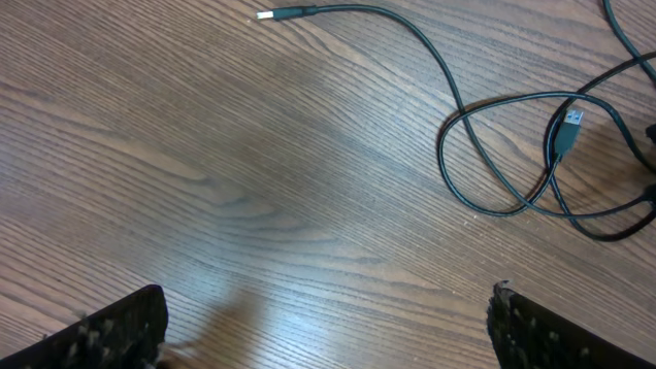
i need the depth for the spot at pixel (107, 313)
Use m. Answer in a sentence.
The spot at pixel (107, 313) lies at roughly 0.074 metres from the camera.
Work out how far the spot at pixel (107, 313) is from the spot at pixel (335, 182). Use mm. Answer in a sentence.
The estimated distance from the spot at pixel (335, 182) to the spot at pixel (107, 313) is 248 millimetres.
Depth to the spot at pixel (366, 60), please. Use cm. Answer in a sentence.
Looking through the camera, the spot at pixel (366, 60) is about 29.4 centimetres away.
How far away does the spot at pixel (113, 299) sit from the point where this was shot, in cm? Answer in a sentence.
Along the camera's viewing axis, the spot at pixel (113, 299) is 33.0 centimetres out.
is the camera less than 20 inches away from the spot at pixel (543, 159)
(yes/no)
yes
